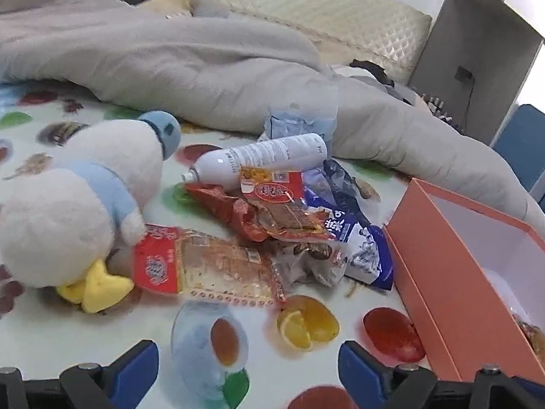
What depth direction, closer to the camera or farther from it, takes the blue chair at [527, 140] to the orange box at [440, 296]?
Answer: Closer
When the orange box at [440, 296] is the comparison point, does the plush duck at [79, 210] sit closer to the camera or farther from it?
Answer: Closer
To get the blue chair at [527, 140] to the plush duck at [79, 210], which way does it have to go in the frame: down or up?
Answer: Down
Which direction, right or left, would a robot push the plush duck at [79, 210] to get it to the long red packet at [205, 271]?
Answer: Right
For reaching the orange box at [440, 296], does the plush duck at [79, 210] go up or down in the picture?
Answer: Down
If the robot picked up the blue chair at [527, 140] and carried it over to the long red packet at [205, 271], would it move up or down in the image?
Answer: Down
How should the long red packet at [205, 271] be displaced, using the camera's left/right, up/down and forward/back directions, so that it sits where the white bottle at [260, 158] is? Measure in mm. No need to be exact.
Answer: 60 mm to the right, 152 mm up, 129 mm forward
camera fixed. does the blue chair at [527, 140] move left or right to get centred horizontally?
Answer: Left
